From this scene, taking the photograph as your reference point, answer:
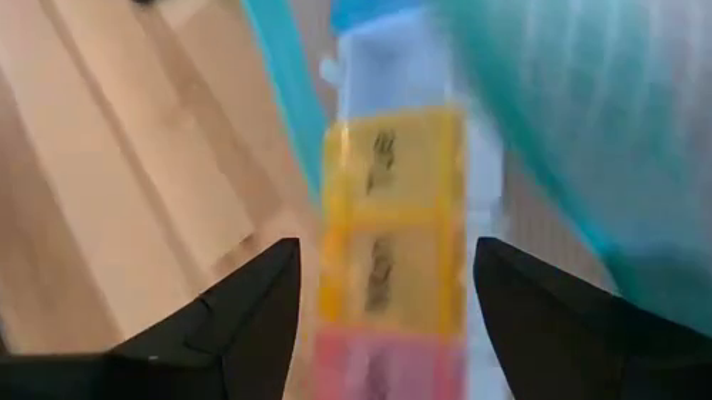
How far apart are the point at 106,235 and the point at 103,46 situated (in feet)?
0.31

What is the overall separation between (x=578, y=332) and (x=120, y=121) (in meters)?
0.21

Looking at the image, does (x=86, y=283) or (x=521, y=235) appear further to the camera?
(x=86, y=283)

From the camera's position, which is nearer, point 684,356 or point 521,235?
point 684,356

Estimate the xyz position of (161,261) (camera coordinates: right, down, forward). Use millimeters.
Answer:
(-81, 25, 192)

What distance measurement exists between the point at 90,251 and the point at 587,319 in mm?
203

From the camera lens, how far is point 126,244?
7.81 inches

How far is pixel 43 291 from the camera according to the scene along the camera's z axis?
20.6 cm

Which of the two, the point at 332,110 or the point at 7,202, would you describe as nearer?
the point at 332,110

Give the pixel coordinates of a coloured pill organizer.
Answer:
(388, 221)

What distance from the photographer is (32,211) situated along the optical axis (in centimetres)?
21.7

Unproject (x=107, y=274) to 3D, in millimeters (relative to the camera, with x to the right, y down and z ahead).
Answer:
(-107, 32, 198)

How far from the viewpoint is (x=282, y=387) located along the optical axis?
0.294 feet

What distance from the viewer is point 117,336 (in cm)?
19.1

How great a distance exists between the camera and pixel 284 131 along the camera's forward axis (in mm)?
186

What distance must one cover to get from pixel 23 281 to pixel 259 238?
0.12m

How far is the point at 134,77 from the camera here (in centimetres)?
21.4

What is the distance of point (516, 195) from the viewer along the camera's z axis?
0.515ft
